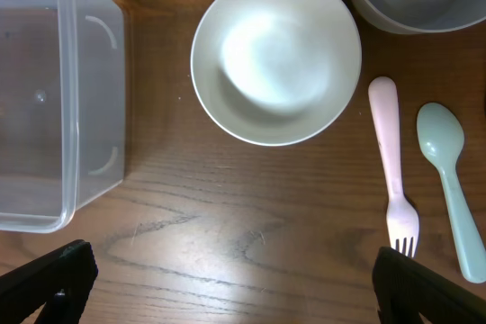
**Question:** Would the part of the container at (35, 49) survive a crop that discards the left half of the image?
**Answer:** no

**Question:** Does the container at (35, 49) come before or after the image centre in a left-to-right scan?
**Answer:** before

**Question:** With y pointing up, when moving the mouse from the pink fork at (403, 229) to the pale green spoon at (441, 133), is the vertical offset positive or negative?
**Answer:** positive

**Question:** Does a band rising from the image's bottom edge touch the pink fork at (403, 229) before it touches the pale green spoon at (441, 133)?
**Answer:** yes

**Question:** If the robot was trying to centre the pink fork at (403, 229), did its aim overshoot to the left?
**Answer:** yes

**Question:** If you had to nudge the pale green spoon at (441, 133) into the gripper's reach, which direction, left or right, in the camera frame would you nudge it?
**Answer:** left

